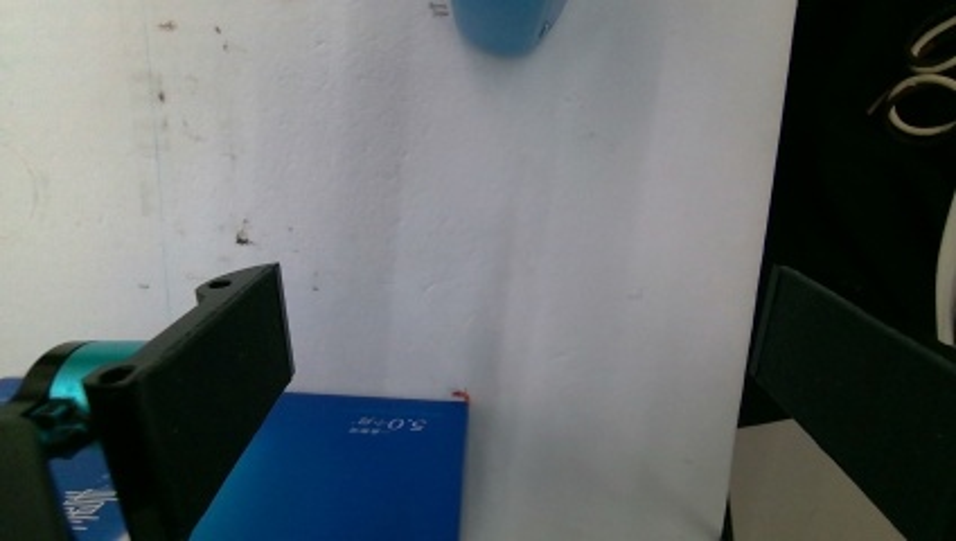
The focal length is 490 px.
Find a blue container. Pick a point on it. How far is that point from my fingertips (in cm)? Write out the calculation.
Where the fingertips would meet: pixel (519, 303), depth: about 11.4 cm
Blue container: pixel (503, 25), depth: about 19.0 cm
Ahead = object depth - fingertip depth = 19.0 - 11.4 = 7.6 cm
Right of the fingertips: about 0.0 cm
Down from the fingertips: about -10.3 cm
Total distance = sqrt(ahead^2 + right^2 + down^2) = sqrt(7.6^2 + 0.0^2 + (-10.3)^2) = 12.8 cm
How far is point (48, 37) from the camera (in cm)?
22.5
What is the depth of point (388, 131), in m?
0.231
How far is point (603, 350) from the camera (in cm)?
24.8
